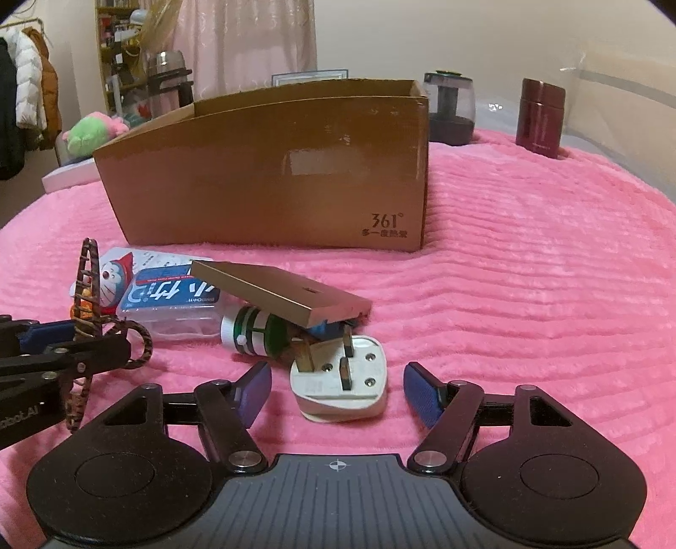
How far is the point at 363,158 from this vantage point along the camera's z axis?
213mm

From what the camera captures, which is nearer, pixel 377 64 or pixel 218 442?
pixel 218 442

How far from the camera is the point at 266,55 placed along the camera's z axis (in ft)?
5.370

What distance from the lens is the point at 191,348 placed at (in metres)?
0.193

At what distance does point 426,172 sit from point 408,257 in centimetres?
7.2

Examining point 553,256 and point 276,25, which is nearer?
point 553,256

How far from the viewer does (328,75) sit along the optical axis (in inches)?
28.28

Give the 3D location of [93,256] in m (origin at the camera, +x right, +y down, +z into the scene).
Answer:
(-0.129, -0.018, 0.131)

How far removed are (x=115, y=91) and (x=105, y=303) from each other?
1.943 m

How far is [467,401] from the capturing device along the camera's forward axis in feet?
0.270

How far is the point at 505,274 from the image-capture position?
0.234m

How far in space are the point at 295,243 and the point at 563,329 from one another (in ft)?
0.755

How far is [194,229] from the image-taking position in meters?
0.284

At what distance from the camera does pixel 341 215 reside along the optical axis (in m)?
0.248

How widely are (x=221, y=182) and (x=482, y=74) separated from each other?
4.526 feet

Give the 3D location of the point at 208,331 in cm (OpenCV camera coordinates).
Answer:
(-8.2, 2.6, 19.2)

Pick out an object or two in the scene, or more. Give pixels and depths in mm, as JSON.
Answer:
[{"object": "tan flat block", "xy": [283, 294], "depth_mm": 151}, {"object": "open box", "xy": [271, 178], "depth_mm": 235}, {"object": "maroon canister", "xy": [541, 118], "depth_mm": 512}, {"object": "dark jar", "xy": [450, 112], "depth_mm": 529}, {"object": "white three-pin plug", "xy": [340, 380], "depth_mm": 153}, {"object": "blue label", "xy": [173, 302], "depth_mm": 183}]
